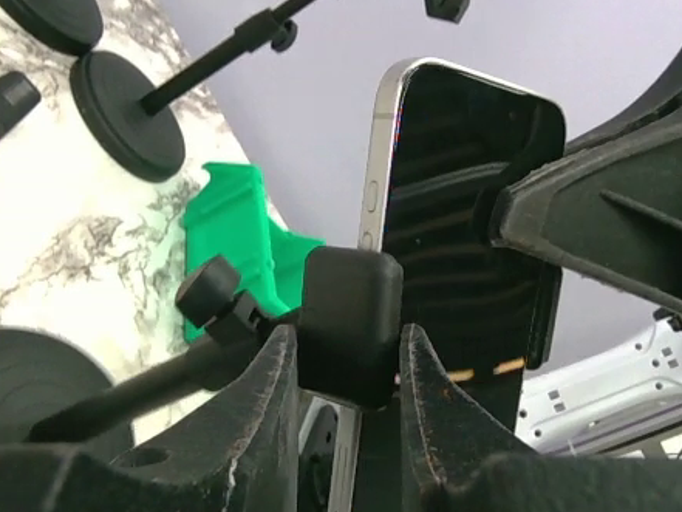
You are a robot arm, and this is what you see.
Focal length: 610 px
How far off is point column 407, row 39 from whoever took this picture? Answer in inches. 27
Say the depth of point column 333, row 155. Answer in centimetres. 73
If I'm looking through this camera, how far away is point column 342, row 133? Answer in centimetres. 72
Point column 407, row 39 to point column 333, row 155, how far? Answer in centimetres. 16
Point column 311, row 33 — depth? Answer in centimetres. 69
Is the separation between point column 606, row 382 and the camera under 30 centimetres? No
